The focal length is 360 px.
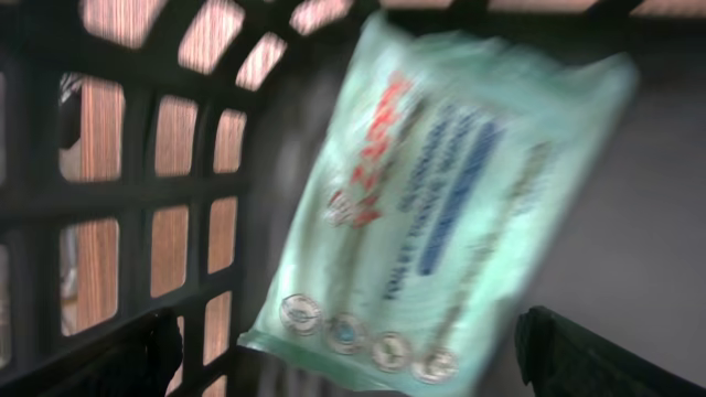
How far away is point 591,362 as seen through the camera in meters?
0.070

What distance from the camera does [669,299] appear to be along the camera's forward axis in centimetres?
12.4

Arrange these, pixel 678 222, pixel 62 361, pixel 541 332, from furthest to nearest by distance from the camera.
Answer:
pixel 678 222 → pixel 541 332 → pixel 62 361

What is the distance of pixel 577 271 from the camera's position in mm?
129

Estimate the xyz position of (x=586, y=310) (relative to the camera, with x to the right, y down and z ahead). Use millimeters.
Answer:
(85, 41, 130)

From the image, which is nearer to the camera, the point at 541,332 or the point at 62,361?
the point at 62,361

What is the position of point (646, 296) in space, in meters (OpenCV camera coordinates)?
(0.103, 0.034, 0.125)

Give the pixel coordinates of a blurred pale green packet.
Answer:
(441, 188)

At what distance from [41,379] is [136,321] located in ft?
0.074

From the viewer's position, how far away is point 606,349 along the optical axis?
0.070m

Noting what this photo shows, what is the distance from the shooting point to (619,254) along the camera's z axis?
0.125 meters

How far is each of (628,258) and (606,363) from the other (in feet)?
0.250

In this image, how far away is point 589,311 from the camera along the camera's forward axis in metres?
0.130

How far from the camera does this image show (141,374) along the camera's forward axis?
0.081 m

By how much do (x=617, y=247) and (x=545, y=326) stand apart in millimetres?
61

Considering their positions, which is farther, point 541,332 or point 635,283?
point 635,283

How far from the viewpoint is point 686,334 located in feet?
0.407
